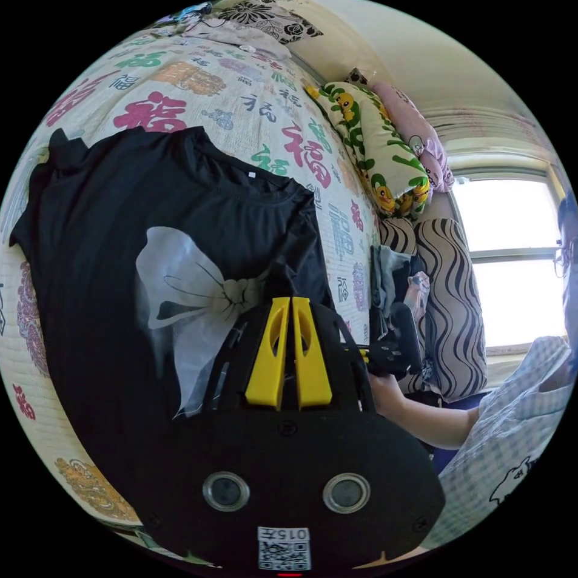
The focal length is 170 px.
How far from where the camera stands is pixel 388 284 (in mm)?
554

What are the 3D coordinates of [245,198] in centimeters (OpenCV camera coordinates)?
(-6.0, -12.4, 21.0)

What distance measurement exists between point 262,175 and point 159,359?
0.283m

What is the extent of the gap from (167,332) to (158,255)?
7.7 centimetres

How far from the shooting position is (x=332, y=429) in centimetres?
4.3

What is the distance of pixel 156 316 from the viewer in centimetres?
13.5

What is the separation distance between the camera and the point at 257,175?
0.228 m

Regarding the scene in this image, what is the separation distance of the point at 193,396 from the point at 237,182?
0.270 meters

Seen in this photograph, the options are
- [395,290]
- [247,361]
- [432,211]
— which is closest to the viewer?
[247,361]

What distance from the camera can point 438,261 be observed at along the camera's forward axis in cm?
63.2

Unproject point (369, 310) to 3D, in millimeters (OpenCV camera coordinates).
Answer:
(273, 74, 538)

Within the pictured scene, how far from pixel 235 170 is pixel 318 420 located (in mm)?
275

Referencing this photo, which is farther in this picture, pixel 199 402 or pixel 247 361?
pixel 199 402

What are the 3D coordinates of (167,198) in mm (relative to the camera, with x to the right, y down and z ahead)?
(-135, -101, 144)

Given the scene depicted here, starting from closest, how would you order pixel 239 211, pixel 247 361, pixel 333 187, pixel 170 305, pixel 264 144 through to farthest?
pixel 247 361, pixel 170 305, pixel 239 211, pixel 264 144, pixel 333 187

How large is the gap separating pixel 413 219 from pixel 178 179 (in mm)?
1187

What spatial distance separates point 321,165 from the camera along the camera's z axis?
390 mm

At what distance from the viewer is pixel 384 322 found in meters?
0.562

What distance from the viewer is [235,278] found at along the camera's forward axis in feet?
0.653

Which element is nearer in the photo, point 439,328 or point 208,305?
point 208,305

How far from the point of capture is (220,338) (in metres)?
0.178

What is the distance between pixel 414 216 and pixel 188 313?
119.2 centimetres

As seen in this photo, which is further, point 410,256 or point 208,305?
point 410,256
